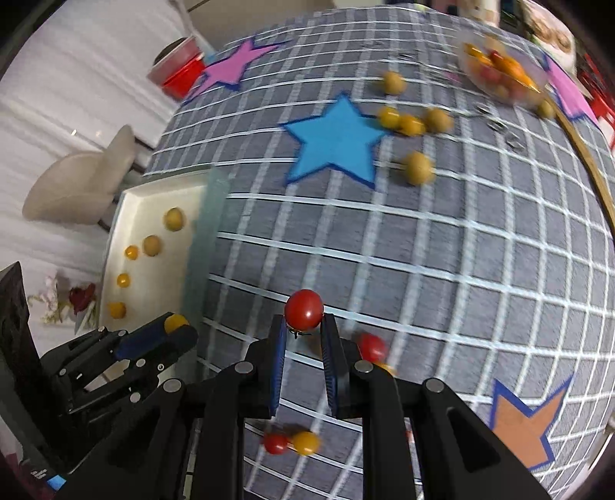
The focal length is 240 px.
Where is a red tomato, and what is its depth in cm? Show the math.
Position in the image: (303, 309)
Edges: (296, 291), (310, 332)
Size in the image = √((310 − 296)² + (332 − 291)²) = 43 px
Real size ≈ 2.2 cm
Depth = focal length × real size / size in the image = 240 × 2.2 / 43 = 12.3 cm
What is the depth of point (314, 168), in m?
0.21
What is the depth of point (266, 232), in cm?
20.9
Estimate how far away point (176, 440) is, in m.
0.05
